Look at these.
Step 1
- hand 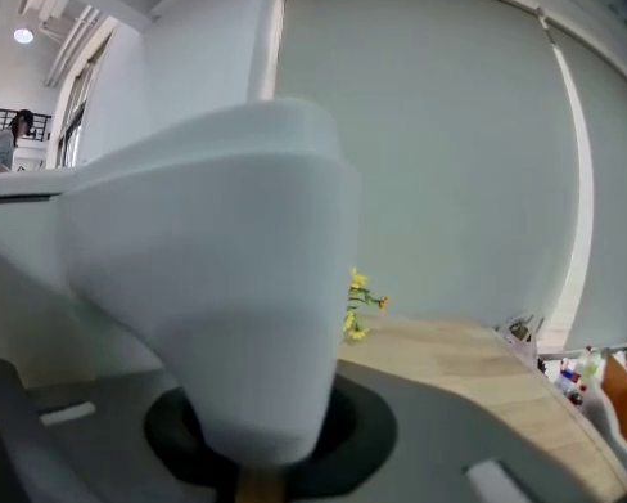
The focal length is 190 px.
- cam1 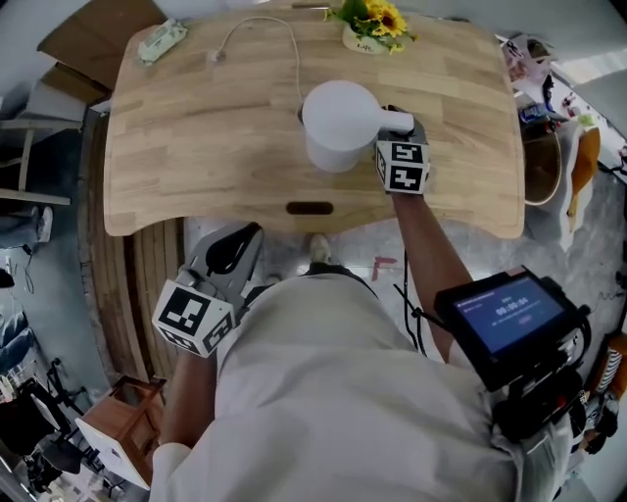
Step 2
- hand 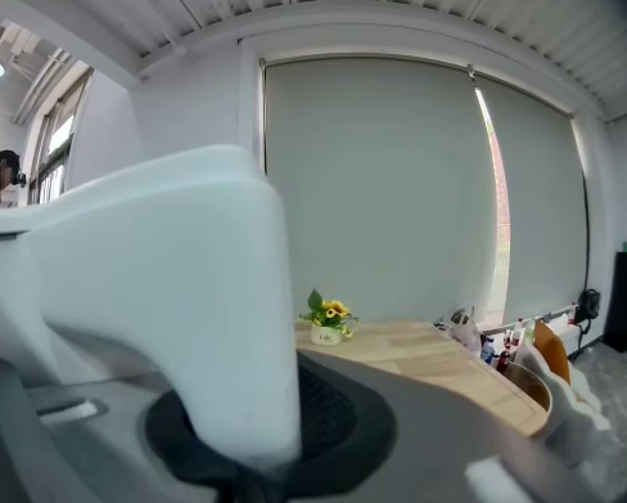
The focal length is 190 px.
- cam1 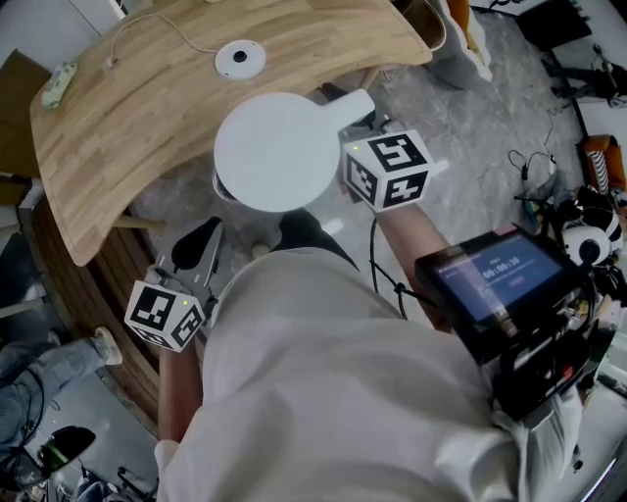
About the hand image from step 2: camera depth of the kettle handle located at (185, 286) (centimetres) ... 4.6
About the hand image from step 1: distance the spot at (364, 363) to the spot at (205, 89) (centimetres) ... 120.0
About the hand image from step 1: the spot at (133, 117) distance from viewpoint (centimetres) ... 78.9
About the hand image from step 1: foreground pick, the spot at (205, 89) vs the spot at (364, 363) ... spot at (364, 363)
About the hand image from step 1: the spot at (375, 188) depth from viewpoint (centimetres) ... 79.4
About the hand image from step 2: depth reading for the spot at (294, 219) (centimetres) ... 121.9
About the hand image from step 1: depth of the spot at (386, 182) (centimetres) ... 78.3
